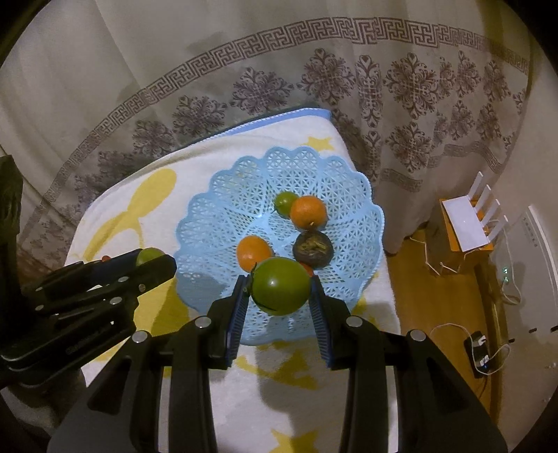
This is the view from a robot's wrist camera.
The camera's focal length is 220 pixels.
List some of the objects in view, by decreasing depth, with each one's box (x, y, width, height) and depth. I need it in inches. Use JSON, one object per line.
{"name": "orange cardboard box", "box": [425, 199, 68, 76], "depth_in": 25.5}
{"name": "light blue plastic basket", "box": [175, 147, 209, 198], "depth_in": 10.7}
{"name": "orange fruit", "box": [289, 195, 38, 35], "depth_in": 8.5}
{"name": "orange fruit", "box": [236, 235, 37, 37], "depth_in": 8.4}
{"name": "white yellow towel", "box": [66, 109, 334, 344], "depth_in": 6.1}

